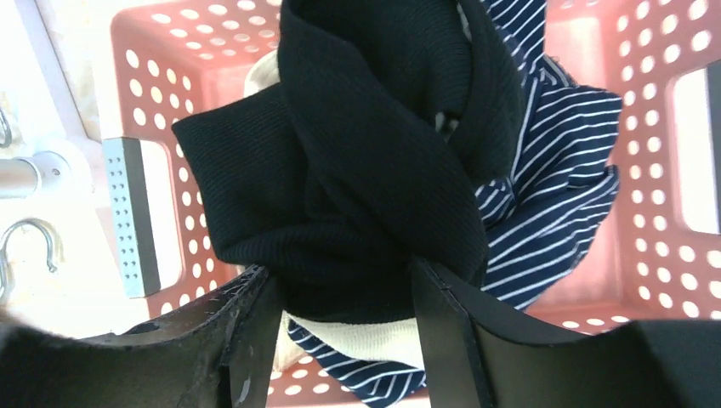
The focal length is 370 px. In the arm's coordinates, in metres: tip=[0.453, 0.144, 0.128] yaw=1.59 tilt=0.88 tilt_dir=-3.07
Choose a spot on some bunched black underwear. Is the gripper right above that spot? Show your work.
Bunched black underwear: at (357, 161)
Spot straight below the gripper: (351, 257)
Offset right in the image ≈ 0.006 m
Offset up in the image ≈ 0.034 m
Image right, in the arm's axes = (cos(yaw), sin(yaw)) = (cos(1.59), sin(1.59)) = (-0.019, 1.000)
Image up, in the arm's axes = (-sin(yaw), cos(yaw)) = (-1.000, -0.019)
Move = offset right × image right + offset up × image up = 0.006 × (-0.019, 1.000) + 0.034 × (-1.000, -0.019) = (-0.034, 0.005) m
Goal = tip + move = (0.453, 0.144) + (-0.034, 0.005) = (0.419, 0.149) m
Distance to move = √((-0.034)² + 0.005²) = 0.034 m
Lined up (within 0.02 m)? 0.034 ≥ 0.02, so no
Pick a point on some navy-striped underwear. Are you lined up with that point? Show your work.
Navy-striped underwear: at (553, 195)
Spot straight below the gripper: (351, 257)
Offset right in the image ≈ 0.091 m
Offset up in the image ≈ 0.026 m
Image right, in the arm's axes = (cos(yaw), sin(yaw)) = (cos(1.59), sin(1.59)) = (-0.019, 1.000)
Image up, in the arm's axes = (-sin(yaw), cos(yaw)) = (-1.000, -0.019)
Move = offset right × image right + offset up × image up = 0.091 × (-0.019, 1.000) + 0.026 × (-1.000, -0.019) = (-0.028, 0.091) m
Goal = tip + move = (0.453, 0.144) + (-0.028, 0.091) = (0.425, 0.235) m
Distance to move = √((-0.028)² + 0.091²) = 0.095 m
Lined up (within 0.02 m)? 0.095 ≥ 0.02, so no
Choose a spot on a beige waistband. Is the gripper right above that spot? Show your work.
Beige waistband: at (366, 337)
Spot straight below the gripper: (351, 257)
Offset right in the image ≈ 0.006 m
Offset up in the image ≈ -0.032 m
Image right, in the arm's axes = (cos(yaw), sin(yaw)) = (cos(1.59), sin(1.59)) = (-0.019, 1.000)
Image up, in the arm's axes = (-sin(yaw), cos(yaw)) = (-1.000, -0.019)
Move = offset right × image right + offset up × image up = 0.006 × (-0.019, 1.000) + (-0.032) × (-1.000, -0.019) = (0.032, 0.007) m
Goal = tip + move = (0.453, 0.144) + (0.032, 0.007) = (0.485, 0.151) m
Distance to move = √(0.032² + 0.007²) = 0.033 m
Lined up (within 0.02 m)? 0.033 ≥ 0.02, so no
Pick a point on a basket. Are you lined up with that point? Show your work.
Basket: at (161, 59)
Spot straight below the gripper: (351, 257)
Offset right in the image ≈ -0.111 m
Offset up in the image ≈ 0.103 m
Image right, in the arm's axes = (cos(yaw), sin(yaw)) = (cos(1.59), sin(1.59)) = (-0.019, 1.000)
Image up, in the arm's axes = (-sin(yaw), cos(yaw)) = (-1.000, -0.019)
Move = offset right × image right + offset up × image up = -0.111 × (-0.019, 1.000) + 0.103 × (-1.000, -0.019) = (-0.101, -0.113) m
Goal = tip + move = (0.453, 0.144) + (-0.101, -0.113) = (0.352, 0.031) m
Distance to move = √((-0.101)² + (-0.113)²) = 0.152 m
Lined up (within 0.02 m)? 0.152 ≥ 0.02, so no
